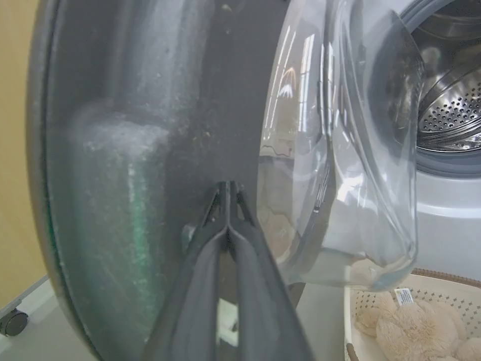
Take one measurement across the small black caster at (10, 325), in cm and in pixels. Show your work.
Physical size ≈ 7.1 cm
Edge pixels: (2, 334), (23, 312)
Size in pixels = √((23 − 2)² + (334 − 312)²) = 30 px
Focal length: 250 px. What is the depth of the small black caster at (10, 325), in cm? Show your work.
Distance = focal length × physical size ÷ size in pixels = 250 × 7.1 ÷ 30 = 59.2 cm
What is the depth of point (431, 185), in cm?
46.9
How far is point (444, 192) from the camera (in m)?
0.465
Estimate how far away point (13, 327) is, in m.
0.610
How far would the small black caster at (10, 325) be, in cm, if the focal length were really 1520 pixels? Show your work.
Distance = focal length × physical size ÷ size in pixels = 1520 × 7.1 ÷ 30 = 359.7 cm
